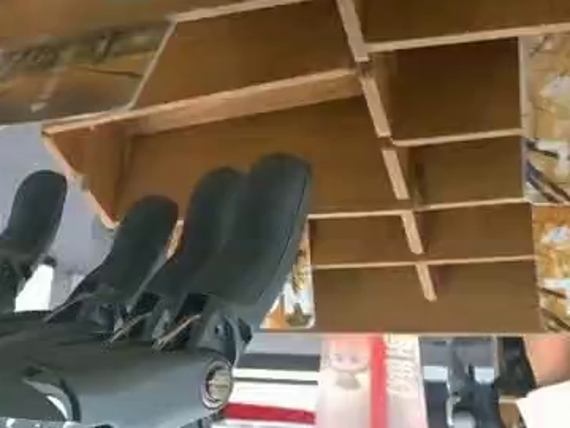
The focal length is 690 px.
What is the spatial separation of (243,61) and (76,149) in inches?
2.71

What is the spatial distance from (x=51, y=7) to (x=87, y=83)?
4.2 centimetres

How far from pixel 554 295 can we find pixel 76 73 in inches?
5.97

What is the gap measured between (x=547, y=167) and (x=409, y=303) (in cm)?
8.4

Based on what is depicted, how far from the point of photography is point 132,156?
0.246m

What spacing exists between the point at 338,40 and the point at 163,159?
0.084 metres

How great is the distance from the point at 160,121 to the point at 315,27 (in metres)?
0.076

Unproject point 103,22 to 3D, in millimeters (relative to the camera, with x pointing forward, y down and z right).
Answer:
(177, -51, -49)

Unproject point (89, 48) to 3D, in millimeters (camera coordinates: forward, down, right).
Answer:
(171, -43, -51)

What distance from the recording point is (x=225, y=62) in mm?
195

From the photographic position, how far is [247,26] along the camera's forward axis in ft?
0.648

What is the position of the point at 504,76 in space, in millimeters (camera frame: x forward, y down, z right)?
(193, -37, 58)

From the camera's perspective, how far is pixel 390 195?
214 millimetres

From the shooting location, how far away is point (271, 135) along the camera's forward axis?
233 millimetres

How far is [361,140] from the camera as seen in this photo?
0.224 meters

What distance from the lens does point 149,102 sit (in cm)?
19.8

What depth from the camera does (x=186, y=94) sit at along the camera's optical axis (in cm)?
19.5

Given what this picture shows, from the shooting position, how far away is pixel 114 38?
0.171 metres
